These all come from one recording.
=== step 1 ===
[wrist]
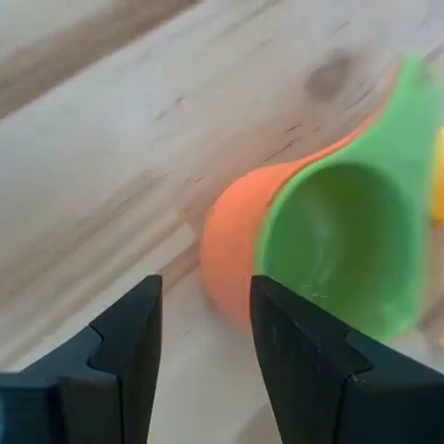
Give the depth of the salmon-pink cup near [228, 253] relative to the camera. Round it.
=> 0.15 meters from the camera.
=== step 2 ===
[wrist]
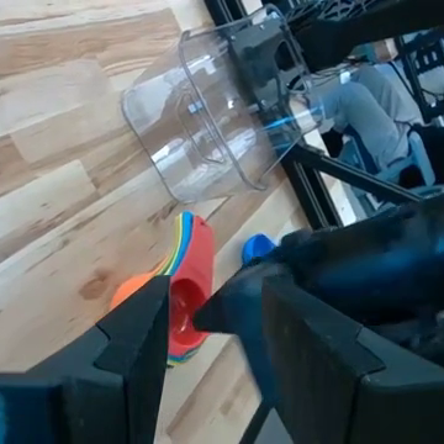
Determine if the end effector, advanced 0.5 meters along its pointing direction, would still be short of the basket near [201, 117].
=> Nope
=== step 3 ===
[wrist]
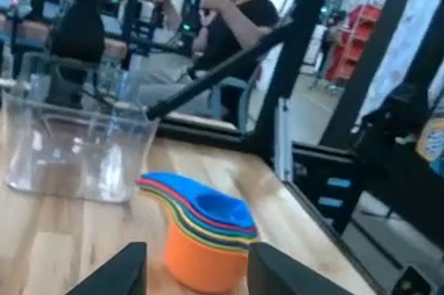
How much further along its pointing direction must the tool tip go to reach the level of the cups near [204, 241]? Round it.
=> Close to 0.24 meters.
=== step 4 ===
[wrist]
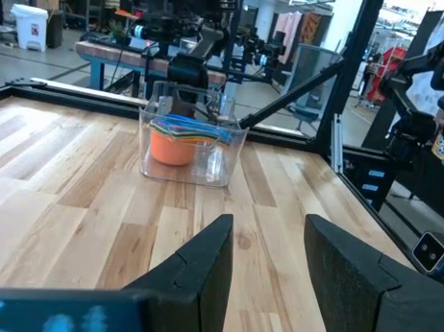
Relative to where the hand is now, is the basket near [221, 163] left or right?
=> Left!
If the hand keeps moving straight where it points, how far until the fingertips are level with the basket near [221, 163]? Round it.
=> Approx. 0.38 meters.
